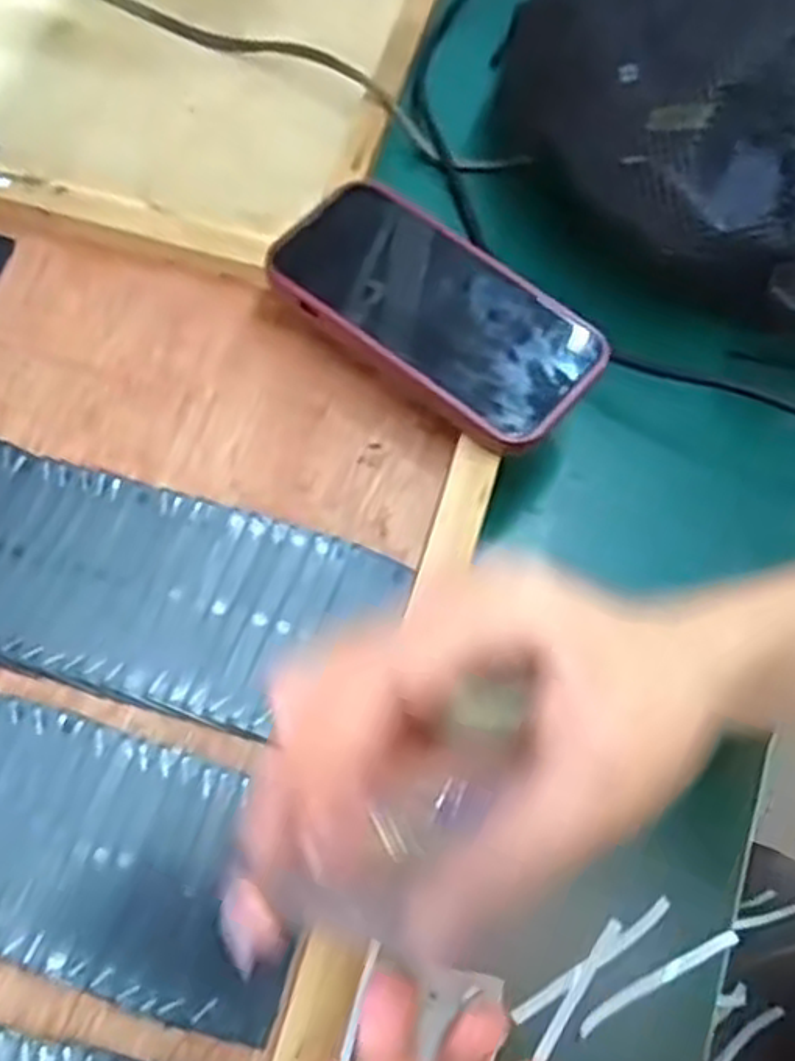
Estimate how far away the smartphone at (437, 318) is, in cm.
42.7
